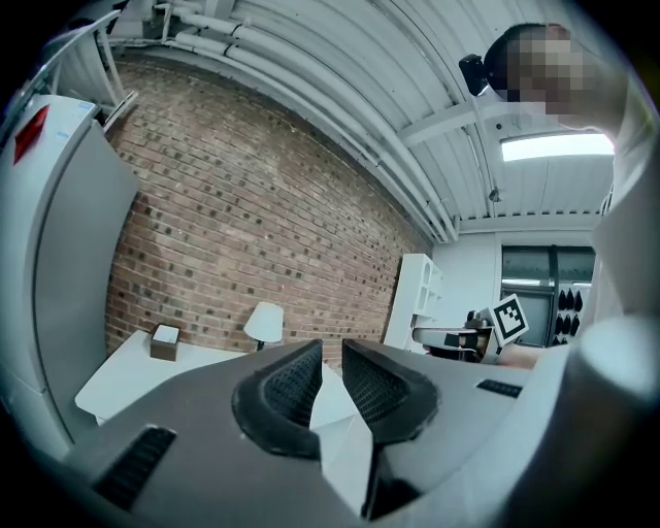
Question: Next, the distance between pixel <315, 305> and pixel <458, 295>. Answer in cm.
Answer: It's about 226 centimeters.

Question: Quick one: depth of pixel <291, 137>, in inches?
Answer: It's 39 inches away.

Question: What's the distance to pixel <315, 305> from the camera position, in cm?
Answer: 115 centimeters from the camera.

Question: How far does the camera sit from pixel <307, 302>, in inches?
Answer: Estimated at 44 inches.

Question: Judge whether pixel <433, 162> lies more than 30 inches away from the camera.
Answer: Yep.

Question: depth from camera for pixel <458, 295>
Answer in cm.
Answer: 199 centimeters or so.

